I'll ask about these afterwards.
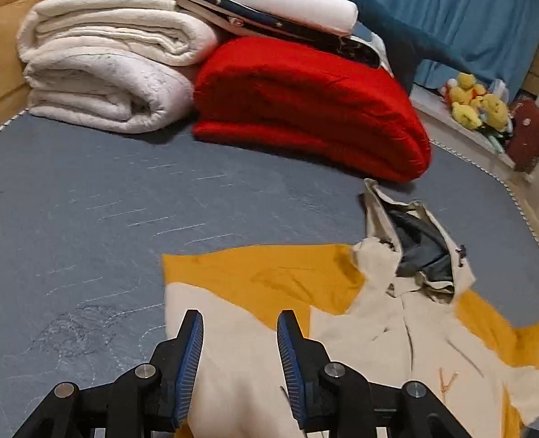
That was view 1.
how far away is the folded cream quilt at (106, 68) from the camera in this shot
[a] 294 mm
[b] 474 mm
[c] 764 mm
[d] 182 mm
b

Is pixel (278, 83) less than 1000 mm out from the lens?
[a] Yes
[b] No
a

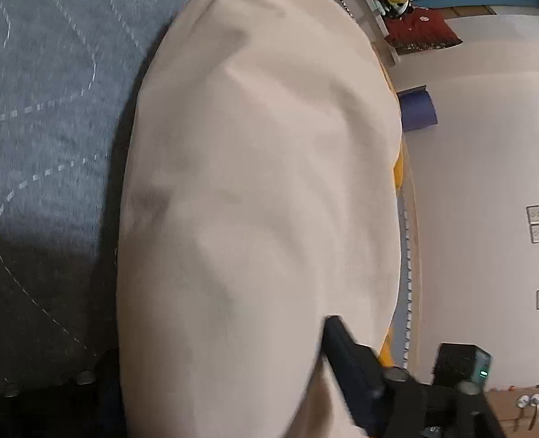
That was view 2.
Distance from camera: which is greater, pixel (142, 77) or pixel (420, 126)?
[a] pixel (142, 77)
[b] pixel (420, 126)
b

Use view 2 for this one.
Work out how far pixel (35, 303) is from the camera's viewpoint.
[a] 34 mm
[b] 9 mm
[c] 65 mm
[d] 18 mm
c

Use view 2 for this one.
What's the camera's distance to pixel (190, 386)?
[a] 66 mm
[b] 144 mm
a

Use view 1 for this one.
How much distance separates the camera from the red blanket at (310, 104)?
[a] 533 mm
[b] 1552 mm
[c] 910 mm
a

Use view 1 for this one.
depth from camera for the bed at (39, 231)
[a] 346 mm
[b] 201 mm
a

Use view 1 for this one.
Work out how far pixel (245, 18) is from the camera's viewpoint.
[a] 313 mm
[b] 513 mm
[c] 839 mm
b

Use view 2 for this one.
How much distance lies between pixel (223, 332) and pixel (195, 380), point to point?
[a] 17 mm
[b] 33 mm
a

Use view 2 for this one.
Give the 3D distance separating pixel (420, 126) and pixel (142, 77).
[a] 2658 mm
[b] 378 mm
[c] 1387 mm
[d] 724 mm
c

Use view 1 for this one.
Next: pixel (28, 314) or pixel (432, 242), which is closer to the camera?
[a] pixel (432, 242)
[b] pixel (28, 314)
b

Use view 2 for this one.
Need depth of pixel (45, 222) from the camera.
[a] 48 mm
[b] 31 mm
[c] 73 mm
c

